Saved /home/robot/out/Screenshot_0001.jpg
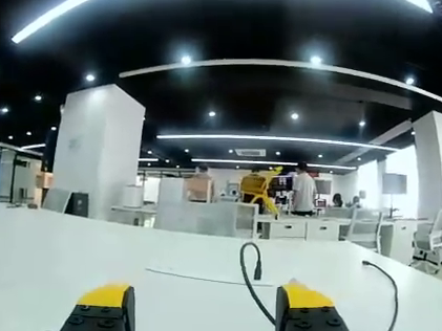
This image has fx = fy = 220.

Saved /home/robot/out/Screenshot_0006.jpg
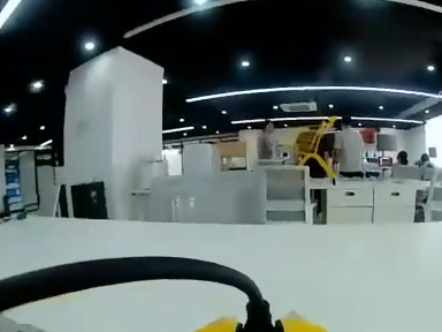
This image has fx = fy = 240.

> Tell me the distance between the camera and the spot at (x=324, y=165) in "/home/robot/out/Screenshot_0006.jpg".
1.99 m or so.
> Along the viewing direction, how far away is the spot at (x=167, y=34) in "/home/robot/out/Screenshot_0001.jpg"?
Roughly 2.34 m.
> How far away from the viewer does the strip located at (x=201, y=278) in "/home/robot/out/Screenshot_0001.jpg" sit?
0.43 m or so.
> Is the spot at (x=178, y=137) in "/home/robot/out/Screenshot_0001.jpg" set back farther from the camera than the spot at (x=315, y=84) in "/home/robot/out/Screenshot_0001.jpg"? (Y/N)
Y.
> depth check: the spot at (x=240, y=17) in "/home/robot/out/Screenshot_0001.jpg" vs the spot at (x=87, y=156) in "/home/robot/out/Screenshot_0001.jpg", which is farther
Probably the spot at (x=87, y=156) in "/home/robot/out/Screenshot_0001.jpg".
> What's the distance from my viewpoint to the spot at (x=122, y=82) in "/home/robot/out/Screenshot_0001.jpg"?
3.32 m from the camera.
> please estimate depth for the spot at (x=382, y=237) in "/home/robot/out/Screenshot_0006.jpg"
Maybe 0.48 m.
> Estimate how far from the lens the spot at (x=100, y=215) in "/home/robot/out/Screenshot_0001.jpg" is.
2.59 m or so.
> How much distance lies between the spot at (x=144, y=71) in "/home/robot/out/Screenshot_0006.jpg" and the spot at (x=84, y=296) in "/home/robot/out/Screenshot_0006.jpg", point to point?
Roughly 3.21 m in a straight line.
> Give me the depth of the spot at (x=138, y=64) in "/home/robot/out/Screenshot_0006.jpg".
It's about 2.90 m away.
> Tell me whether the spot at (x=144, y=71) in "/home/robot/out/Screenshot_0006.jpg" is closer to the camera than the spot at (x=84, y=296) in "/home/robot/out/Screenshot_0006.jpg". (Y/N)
N.
